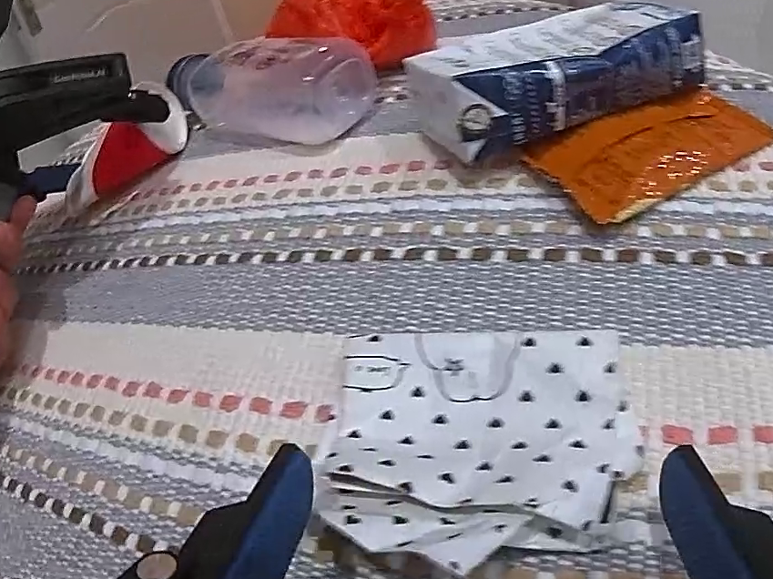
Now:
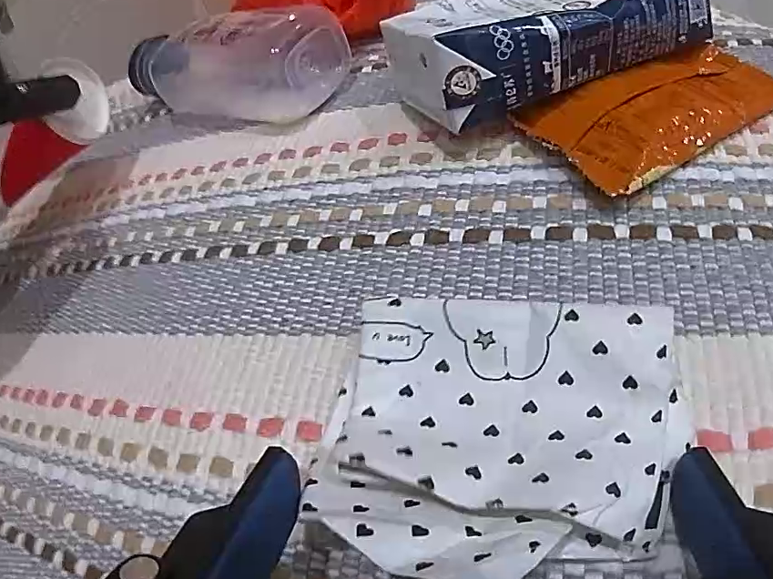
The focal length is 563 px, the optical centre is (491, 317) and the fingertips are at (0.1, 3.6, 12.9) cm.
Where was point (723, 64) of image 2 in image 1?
[713, 107]
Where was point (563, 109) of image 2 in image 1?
[565, 145]
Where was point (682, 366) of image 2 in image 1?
[651, 373]
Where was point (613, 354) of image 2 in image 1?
[567, 372]
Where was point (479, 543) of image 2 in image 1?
[452, 529]
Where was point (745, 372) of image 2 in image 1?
[709, 379]
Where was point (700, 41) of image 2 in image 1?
[694, 85]
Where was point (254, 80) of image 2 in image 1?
[287, 104]
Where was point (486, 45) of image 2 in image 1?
[497, 86]
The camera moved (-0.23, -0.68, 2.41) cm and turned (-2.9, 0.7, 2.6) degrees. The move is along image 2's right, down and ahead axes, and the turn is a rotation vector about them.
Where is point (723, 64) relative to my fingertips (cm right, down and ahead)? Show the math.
Match in image 1: (713, 107)
Lens distortion: too large to triangulate
Depth by eye: about 20.8 cm
Right of the camera: about 9.9 cm
Down from the camera: about -10.8 cm
From the fingertips = (right, down, depth) - fingertips = (9.9, -10.8, 20.8) - (0.1, 3.6, 12.9) = (9.8, -14.4, 7.9) cm
Would the fingertips close on that exact spot? no
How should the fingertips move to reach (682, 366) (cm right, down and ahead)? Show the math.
Match in image 1: (651, 373)
Lens distortion: small
Corrected for the turn = (651, 373) rotated by (2.9, -0.7, -2.6) degrees = (645, 337)
Parallax in x = 645 - 682 = -37 px
Pixels from centre = 645 - 491 = 154 px
Depth = (focal length * move right - pixels from centre * move ahead) / parallax = (563 * (-0.23) - 154 * 2.41) / (-37) = (-129.49 - 371.14) / (-37) = -500.63 / (-37) = 13.5 cm
Right of the camera: about 4.8 cm
Down from the camera: about 1.2 cm
From the fingertips = (right, down, depth) - fingertips = (4.8, 1.2, 13.5) - (0.1, 3.6, 12.9) = (4.7, -2.4, 0.6) cm
Would the fingertips close on that exact spot? no
